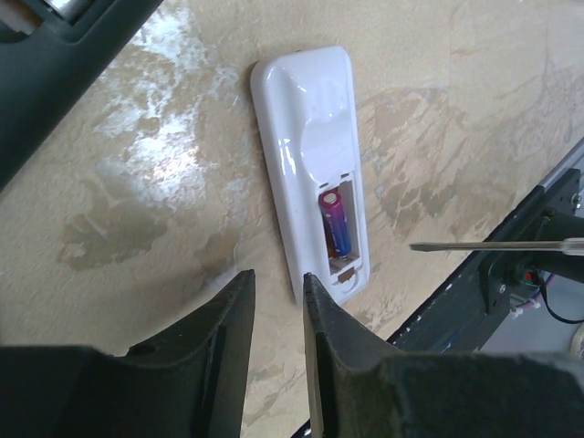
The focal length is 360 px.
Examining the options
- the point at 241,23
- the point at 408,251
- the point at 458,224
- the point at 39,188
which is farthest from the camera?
the point at 458,224

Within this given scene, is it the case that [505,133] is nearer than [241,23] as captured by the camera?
No

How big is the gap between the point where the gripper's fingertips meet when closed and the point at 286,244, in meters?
0.03

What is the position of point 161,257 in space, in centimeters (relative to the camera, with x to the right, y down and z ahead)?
(-5.6, 1.5, 14.7)

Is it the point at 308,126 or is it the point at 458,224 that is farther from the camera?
the point at 458,224

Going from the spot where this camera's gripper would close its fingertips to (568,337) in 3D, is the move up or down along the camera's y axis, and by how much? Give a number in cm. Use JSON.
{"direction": "down", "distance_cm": 17.9}

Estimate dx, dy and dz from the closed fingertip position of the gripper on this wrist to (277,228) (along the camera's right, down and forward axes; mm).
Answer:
(-2, -21, 32)

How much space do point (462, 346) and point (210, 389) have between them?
1.111ft

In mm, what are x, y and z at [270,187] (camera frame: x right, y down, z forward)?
(-13, -16, 170)

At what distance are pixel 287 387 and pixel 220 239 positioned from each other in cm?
11.4

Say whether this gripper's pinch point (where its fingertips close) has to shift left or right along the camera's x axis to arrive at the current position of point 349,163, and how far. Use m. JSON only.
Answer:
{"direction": "right", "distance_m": 0.032}

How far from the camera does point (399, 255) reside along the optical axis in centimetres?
25.3

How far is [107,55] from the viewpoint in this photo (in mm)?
105

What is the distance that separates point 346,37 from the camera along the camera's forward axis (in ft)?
0.57

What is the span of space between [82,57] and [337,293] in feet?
0.48

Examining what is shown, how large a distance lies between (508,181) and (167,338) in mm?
341

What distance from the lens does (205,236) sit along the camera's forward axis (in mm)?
157

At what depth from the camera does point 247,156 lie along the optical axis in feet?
0.52

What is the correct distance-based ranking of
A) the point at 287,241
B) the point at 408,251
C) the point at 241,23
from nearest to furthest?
the point at 241,23 → the point at 287,241 → the point at 408,251

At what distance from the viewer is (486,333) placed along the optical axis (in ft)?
1.24

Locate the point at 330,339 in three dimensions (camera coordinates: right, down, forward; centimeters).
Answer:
(0.7, 2.7, 8.0)

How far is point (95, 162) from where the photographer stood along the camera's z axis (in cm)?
12.3

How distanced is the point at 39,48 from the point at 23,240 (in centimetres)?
6.2

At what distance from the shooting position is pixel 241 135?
0.504ft

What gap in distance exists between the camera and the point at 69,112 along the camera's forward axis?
11.5cm

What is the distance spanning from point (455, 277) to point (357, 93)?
201 millimetres

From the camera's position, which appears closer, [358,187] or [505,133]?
[358,187]
